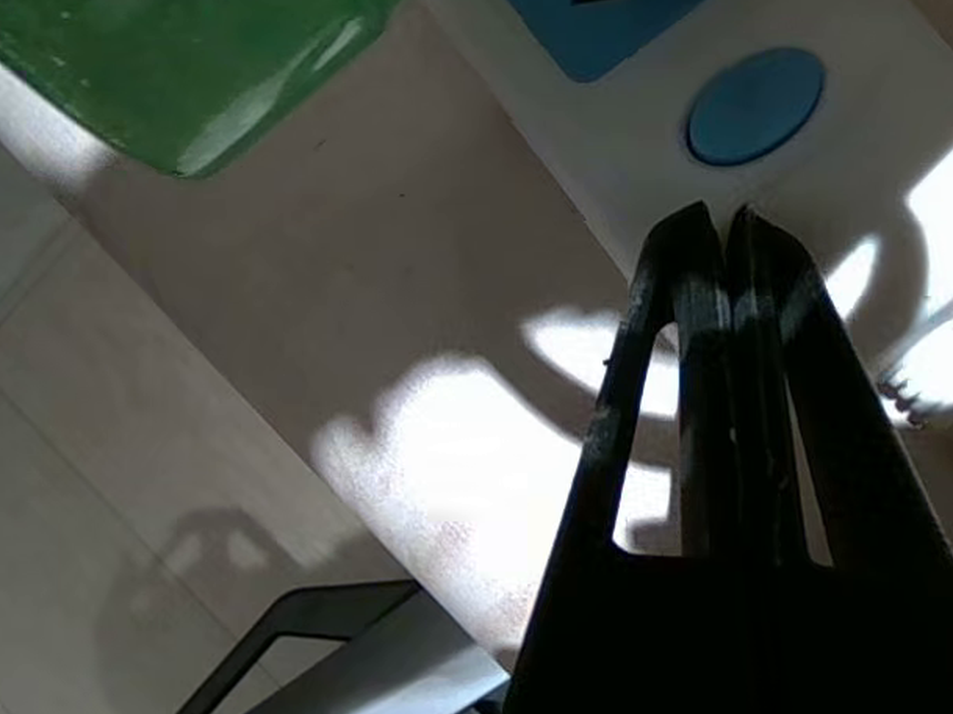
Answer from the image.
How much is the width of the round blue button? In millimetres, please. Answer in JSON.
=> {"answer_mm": 13}
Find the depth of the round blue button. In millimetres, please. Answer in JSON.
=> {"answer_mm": 135}
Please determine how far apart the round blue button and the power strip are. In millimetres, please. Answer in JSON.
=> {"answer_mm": 15}
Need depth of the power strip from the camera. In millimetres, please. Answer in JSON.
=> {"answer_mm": 132}
